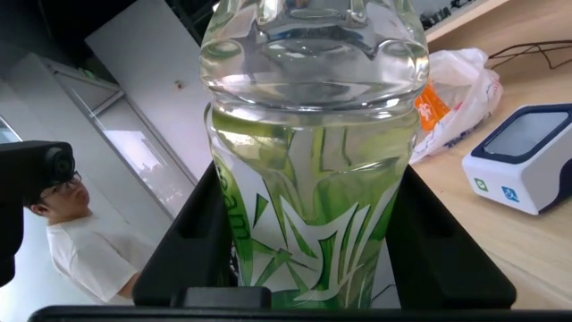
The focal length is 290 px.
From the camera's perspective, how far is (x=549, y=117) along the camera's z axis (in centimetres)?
32.1

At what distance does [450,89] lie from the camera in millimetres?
661

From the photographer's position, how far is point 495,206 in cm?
36.0

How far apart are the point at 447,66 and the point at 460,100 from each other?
0.269ft

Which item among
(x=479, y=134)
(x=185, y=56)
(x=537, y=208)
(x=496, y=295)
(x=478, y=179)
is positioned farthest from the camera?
(x=185, y=56)

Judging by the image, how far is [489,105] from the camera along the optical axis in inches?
21.06

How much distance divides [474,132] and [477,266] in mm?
578

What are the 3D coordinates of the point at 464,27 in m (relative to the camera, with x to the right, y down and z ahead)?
(0.486, -0.361, 0.789)

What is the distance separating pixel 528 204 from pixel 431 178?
0.217 metres

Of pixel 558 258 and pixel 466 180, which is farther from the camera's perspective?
pixel 466 180

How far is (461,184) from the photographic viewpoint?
17.43 inches

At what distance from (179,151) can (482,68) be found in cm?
366.1

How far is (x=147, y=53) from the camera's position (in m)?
3.555

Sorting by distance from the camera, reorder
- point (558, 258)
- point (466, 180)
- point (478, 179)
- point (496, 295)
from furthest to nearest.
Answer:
point (466, 180), point (478, 179), point (558, 258), point (496, 295)

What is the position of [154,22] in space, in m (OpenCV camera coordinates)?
(-1.600, -1.658, 3.498)

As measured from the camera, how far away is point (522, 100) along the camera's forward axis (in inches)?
20.78

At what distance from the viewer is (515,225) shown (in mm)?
317

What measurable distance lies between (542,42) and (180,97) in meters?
3.631

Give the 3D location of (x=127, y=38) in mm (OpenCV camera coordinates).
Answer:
(-1937, -1483, 3517)

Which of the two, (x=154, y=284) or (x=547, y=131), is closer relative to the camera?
(x=154, y=284)

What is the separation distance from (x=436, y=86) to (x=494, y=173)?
0.417 meters

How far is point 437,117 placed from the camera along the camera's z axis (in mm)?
633

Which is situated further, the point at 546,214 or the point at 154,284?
the point at 546,214
